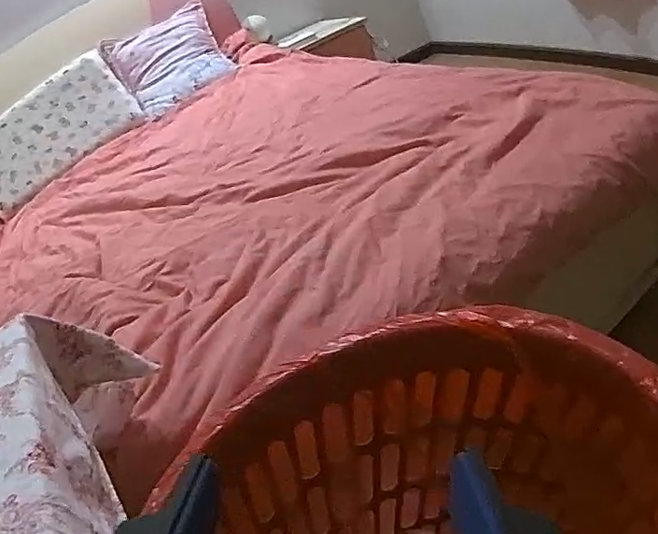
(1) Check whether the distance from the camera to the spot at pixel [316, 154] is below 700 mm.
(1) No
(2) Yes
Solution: 1
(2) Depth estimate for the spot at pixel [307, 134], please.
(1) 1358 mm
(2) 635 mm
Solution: 1
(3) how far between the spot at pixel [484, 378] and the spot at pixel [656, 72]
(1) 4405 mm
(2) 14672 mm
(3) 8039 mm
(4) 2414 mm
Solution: 4
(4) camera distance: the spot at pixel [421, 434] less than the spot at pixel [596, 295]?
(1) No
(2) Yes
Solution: 2
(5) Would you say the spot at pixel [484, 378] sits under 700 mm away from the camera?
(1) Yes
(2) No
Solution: 1
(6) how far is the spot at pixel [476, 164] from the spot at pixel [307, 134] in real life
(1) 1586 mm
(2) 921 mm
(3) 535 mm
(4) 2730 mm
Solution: 3
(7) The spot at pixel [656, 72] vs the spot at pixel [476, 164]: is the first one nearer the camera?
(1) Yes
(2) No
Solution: 2
